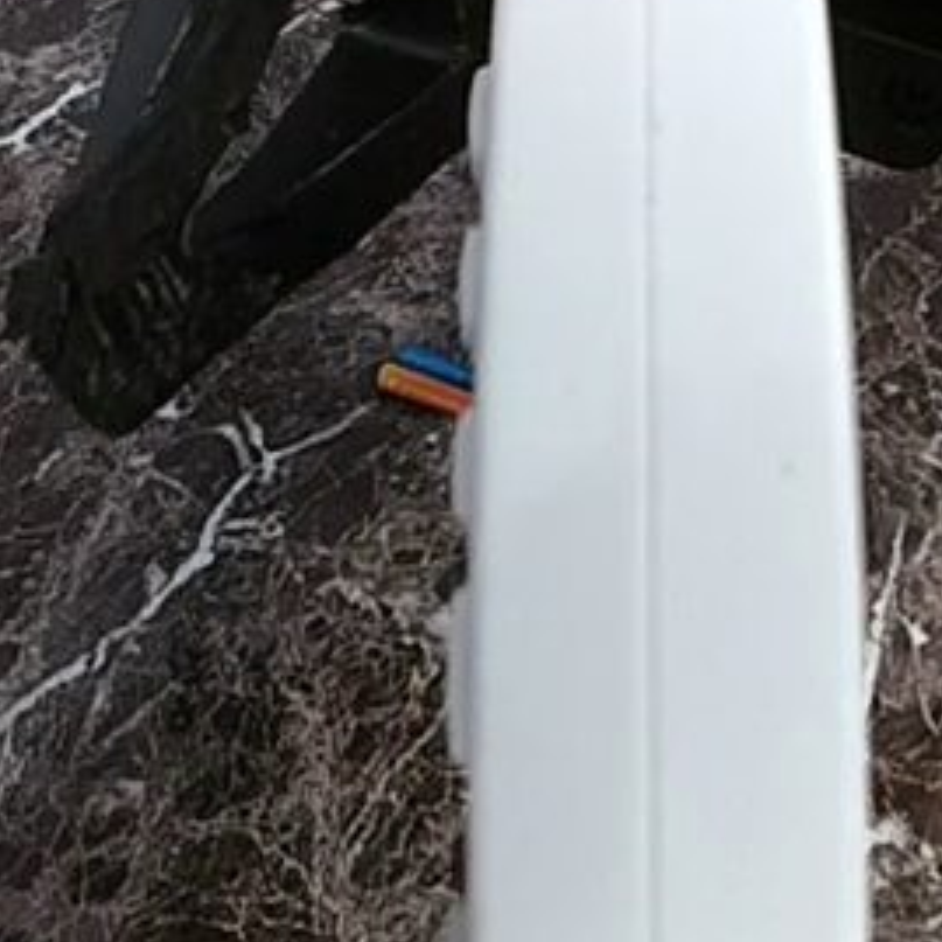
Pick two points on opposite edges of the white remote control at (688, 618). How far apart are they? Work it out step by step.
Real size ≈ 1.9 cm
Edge pixels: (456, 618), (859, 618)
Apparent size = 859 − 456 = 403 px
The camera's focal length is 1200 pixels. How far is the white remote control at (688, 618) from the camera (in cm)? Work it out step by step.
Distance from the camera = focal length × real size / apparent size = 1200 × 1.9 / 403 = 5.7 cm
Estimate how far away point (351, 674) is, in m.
0.360
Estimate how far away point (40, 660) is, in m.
0.345
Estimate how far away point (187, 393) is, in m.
0.415
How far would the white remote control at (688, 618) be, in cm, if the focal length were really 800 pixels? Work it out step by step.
Distance from the camera = focal length × real size / apparent size = 800 × 1.9 / 403 = 3.8 cm
